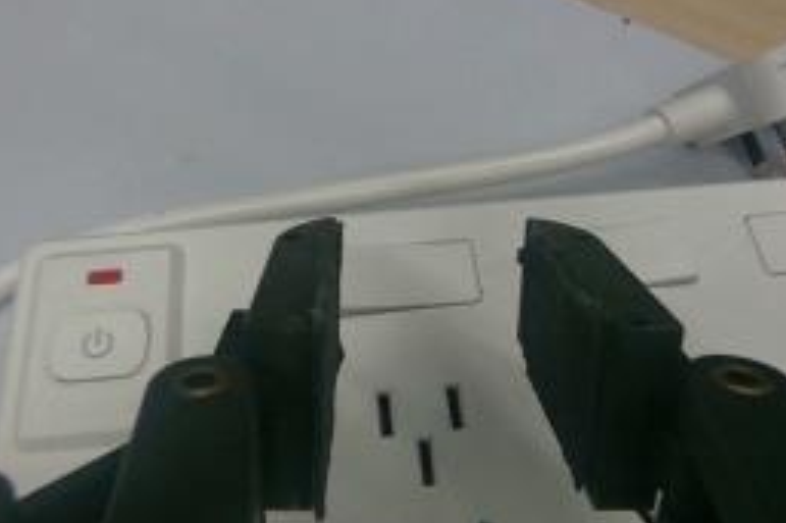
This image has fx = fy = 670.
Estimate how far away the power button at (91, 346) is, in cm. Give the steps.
True span ~ 1.8 cm
Endpoints: (49, 350), (149, 342)
Span in the image = sqrt((149 - 49)**2 + (350 - 342)**2) = 100 px
Distance from the camera = focal length * true span / span in the image = 670 * 1.8 / 100 = 12.1 cm
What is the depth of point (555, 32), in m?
0.20
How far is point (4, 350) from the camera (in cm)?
14.9
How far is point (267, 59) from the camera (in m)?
0.19
